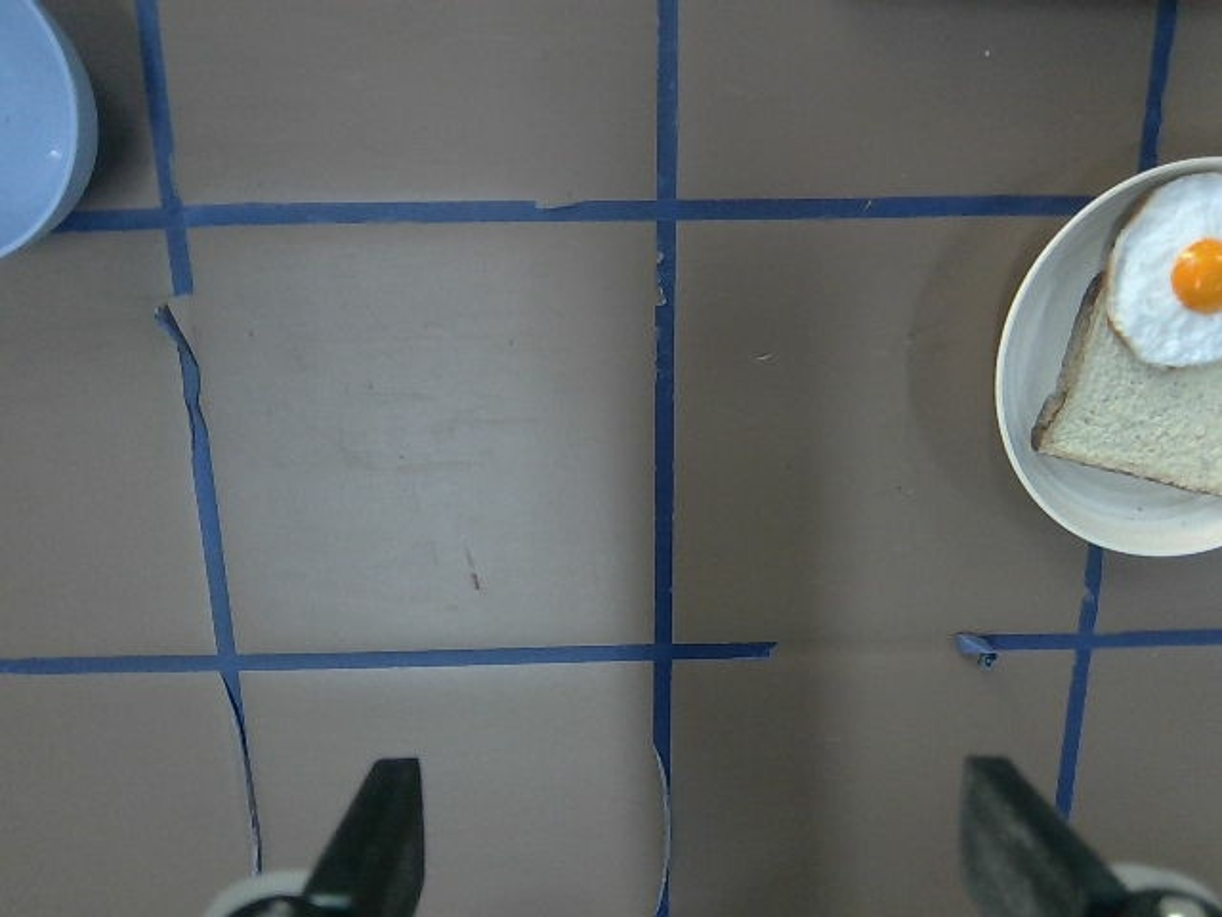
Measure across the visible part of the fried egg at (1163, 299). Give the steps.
Real size: about 8.6 cm
Edges: (1163, 186), (1163, 365)
Size in pixels = 365 - 186 = 179 px
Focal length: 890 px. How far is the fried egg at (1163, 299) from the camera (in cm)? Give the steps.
Depth = focal length * real size / size in pixels = 890 * 8.6 / 179 = 42.8 cm
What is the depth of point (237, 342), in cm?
44.6
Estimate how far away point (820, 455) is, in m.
0.47
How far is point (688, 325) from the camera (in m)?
0.45
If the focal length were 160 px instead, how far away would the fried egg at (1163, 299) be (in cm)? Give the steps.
Depth = focal length * real size / size in pixels = 160 * 8.6 / 179 = 7.7 cm
